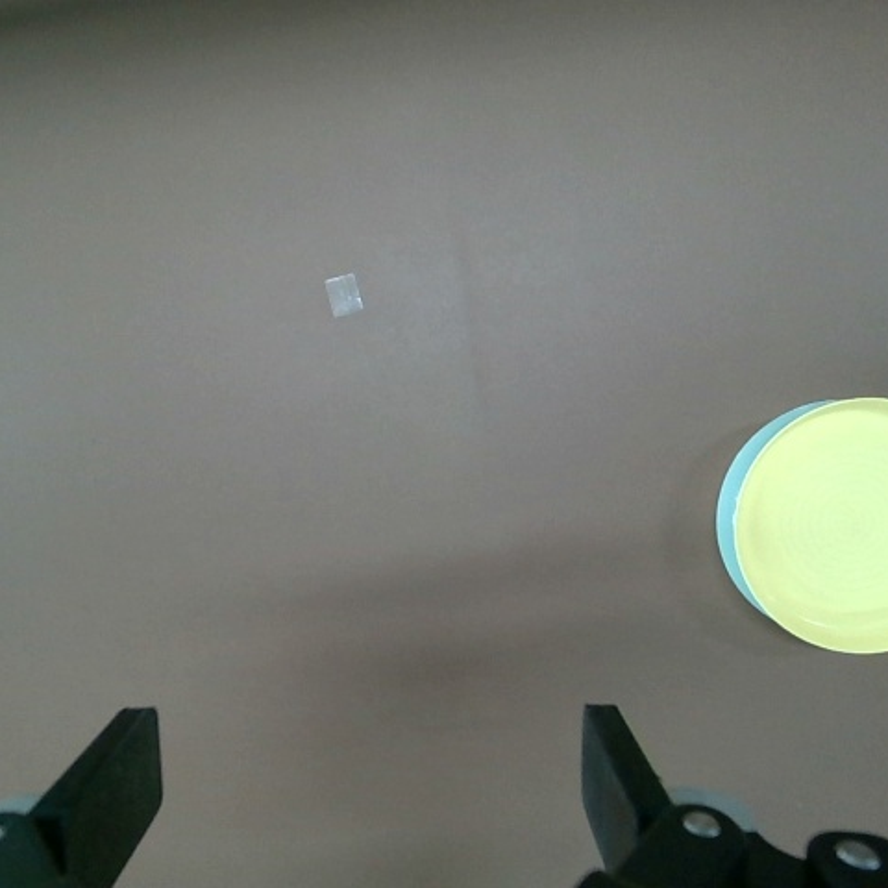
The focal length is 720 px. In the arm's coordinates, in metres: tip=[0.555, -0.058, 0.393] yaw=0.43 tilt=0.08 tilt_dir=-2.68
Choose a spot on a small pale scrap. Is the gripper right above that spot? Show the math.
Small pale scrap: pixel (343, 287)
Going straight down, the gripper lands at: (443, 486)
Error right in the image ≈ -0.075 m
Error up in the image ≈ 0.153 m
Image right, in the arm's axes = (cos(yaw), sin(yaw)) = (cos(0.43), sin(0.43)) = (0.909, 0.417)
Image up, in the arm's axes = (-sin(yaw), cos(yaw)) = (-0.417, 0.909)
Move = error right * image right + error up * image up = -0.075 * (0.909, 0.417) + 0.153 * (-0.417, 0.909) = (-0.132, 0.108) m
Target = tip + move = (0.555, -0.058) + (-0.132, 0.108) = (0.423, 0.050) m
Length of the move = sqrt((-0.132)^2 + 0.108^2) = 0.171 m
Lined up (within 0.02 m)? 0.171 >= 0.02, so no
